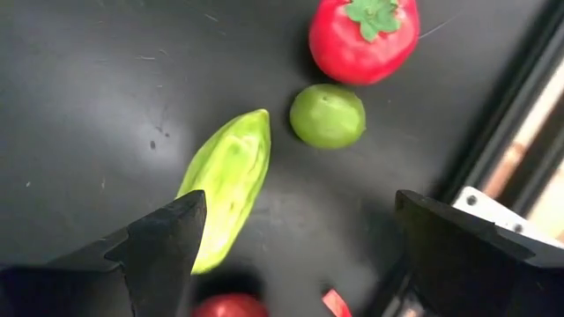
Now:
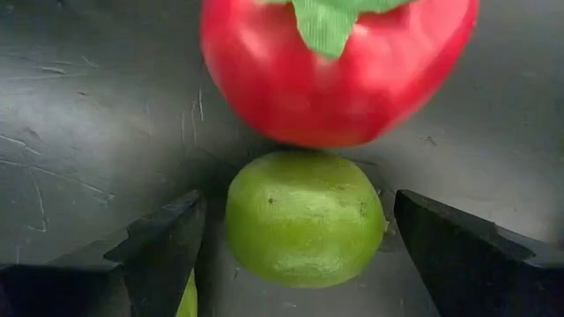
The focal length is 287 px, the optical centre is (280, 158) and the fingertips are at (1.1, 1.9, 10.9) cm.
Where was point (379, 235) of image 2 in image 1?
[362, 128]
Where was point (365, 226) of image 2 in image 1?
[358, 119]
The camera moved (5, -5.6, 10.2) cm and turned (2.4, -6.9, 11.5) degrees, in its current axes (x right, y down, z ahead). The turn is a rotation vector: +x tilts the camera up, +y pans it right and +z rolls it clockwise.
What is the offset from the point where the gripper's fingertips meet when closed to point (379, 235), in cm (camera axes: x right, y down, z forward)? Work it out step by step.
Same point in image 1: (362, 128)
Lens distortion: small
Corrected for the turn = (362, 128) rotated by (-2.4, 6.9, -11.5) degrees = (393, 119)
Parallax in y = 119 - 235 = -116 px
Pixels from centre = 119 - 158 = -39 px
Depth = (focal length * move down - pixels from centre * move ahead) / parallax = (287 * (-5.6) - (-39) * 10.2) / (-116) = (-1607.2 - (-397.8)) / (-116) = -1209.4 / (-116) = 10.4 cm
Right of the camera = (x - centre x) * depth / focal length = (379 - 280) * 10.4 / 287 = 3.6 cm
Down from the camera = (y - centre y) * depth / focal length = (235 - 158) * 10.4 / 287 = 2.8 cm
Offset = (right, down, depth) - fingertips = (3.6, 2.8, 10.4) - (1.1, 1.9, 10.9) = (2.5, 0.9, -0.5) cm
Would the fingertips close on that exact spot? maybe
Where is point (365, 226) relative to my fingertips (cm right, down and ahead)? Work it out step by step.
Same point in image 1: (358, 119)
Lens distortion: small
Corrected for the turn = (358, 119) rotated by (-2.4, 6.9, -11.5) degrees = (387, 111)
Parallax in y = 111 - 226 = -115 px
Pixels from centre = 111 - 158 = -47 px
Depth = (focal length * move down - pixels from centre * move ahead) / parallax = (287 * (-5.6) - (-47) * 10.2) / (-115) = (-1607.2 - (-479.4)) / (-115) = -1127.8 / (-115) = 9.8 cm
Right of the camera = (x - centre x) * depth / focal length = (365 - 280) * 9.8 / 287 = 2.9 cm
Down from the camera = (y - centre y) * depth / focal length = (226 - 158) * 9.8 / 287 = 2.3 cm
Offset = (right, down, depth) - fingertips = (2.9, 2.3, 9.8) - (1.1, 1.9, 10.9) = (1.8, 0.4, -1.1) cm
Would the fingertips close on that exact spot? yes
